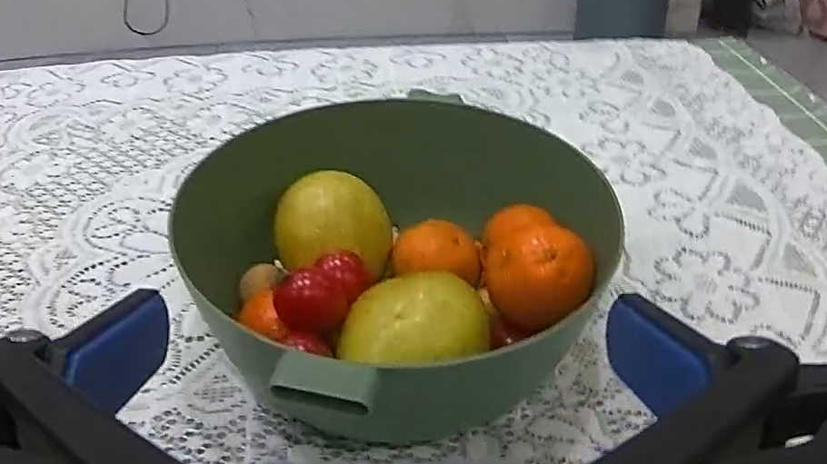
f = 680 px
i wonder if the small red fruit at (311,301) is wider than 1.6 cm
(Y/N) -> Y.
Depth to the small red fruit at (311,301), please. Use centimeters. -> Looks like 26.2 cm.
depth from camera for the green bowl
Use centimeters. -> Roughly 37.1 cm.
